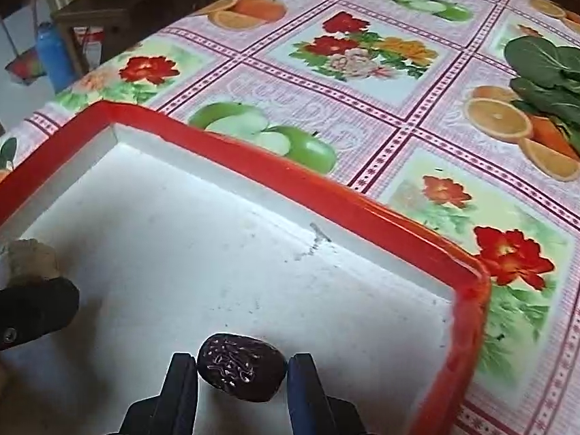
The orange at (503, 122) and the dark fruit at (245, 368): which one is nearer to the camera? The dark fruit
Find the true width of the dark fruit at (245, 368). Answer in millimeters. 17 millimetres
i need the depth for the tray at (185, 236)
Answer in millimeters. 179 millimetres
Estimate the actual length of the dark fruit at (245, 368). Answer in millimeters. 25 millimetres
